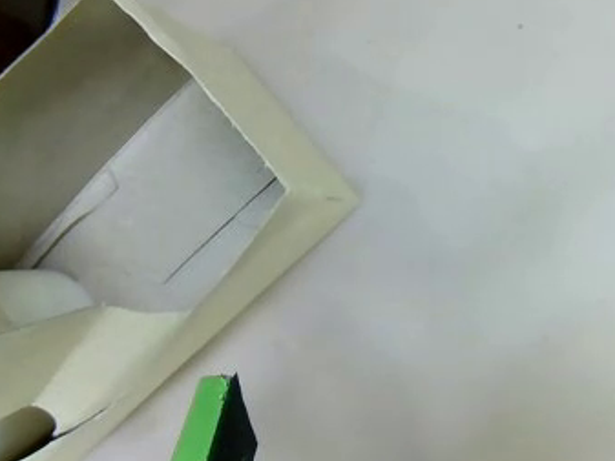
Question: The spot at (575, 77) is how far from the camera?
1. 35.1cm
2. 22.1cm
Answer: 2. 22.1cm

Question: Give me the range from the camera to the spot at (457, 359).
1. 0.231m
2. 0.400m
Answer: 1. 0.231m

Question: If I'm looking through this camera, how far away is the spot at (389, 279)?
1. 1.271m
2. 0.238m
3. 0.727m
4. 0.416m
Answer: 2. 0.238m

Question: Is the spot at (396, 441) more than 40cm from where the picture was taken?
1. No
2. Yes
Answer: 1. No

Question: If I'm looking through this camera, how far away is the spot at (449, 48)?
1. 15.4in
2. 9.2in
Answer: 2. 9.2in

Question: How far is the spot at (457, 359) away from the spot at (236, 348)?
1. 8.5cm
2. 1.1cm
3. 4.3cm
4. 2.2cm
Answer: 1. 8.5cm

